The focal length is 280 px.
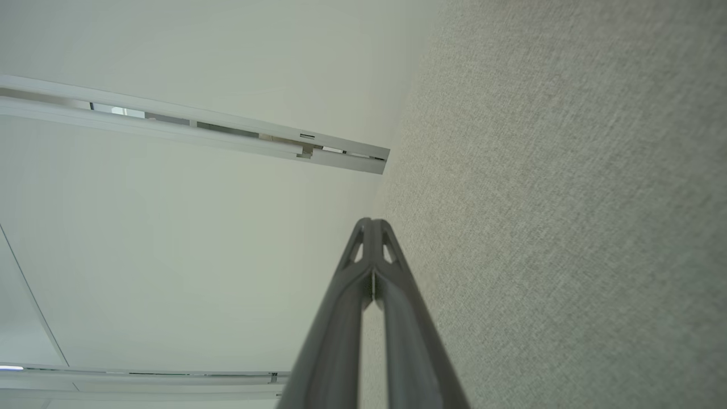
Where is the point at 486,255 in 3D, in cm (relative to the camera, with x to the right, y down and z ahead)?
(8.1, 3.4, 18.5)

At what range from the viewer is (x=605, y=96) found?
0.412 ft

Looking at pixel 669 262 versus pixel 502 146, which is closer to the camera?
pixel 669 262

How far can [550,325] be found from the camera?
0.137 meters

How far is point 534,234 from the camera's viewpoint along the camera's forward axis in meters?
0.152

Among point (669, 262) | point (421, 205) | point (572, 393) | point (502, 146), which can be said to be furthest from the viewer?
point (421, 205)

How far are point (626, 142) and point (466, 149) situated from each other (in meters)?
0.113

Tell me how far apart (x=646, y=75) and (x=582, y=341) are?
0.117 m

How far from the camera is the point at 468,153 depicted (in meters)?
0.220

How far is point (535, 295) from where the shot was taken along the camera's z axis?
14.7 centimetres

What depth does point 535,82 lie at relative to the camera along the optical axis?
16.6 centimetres

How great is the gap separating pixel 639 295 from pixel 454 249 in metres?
0.120

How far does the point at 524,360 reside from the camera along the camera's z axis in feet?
0.487

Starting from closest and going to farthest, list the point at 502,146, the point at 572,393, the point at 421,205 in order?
1. the point at 572,393
2. the point at 502,146
3. the point at 421,205

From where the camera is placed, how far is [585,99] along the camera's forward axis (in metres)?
0.134

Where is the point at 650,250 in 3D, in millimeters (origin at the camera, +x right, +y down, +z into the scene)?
(109, 18, 102)

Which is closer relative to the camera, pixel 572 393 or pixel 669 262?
pixel 669 262

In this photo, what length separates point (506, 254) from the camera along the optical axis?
16.9cm

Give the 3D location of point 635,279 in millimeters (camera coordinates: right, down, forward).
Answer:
(107, 30, 106)

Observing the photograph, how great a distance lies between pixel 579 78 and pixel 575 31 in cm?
2.9

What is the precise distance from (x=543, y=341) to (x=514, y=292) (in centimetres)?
2.8

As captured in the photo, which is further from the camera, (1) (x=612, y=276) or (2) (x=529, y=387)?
(2) (x=529, y=387)

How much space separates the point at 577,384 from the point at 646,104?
0.125 m
